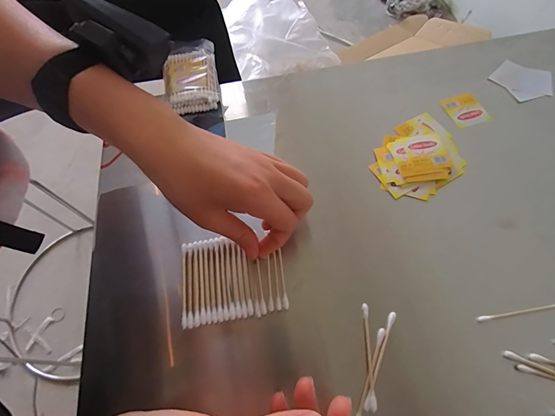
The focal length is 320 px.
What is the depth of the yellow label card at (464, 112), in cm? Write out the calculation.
Edge pixels: (439, 102), (490, 118)
True size: about 5.8 cm
Apparent size = sqrt((490 - 439)^2 + (118 - 102)^2) = 53 px
Depth = focal length * true size / apparent size = 320 * 5.8 / 53 = 35.0 cm
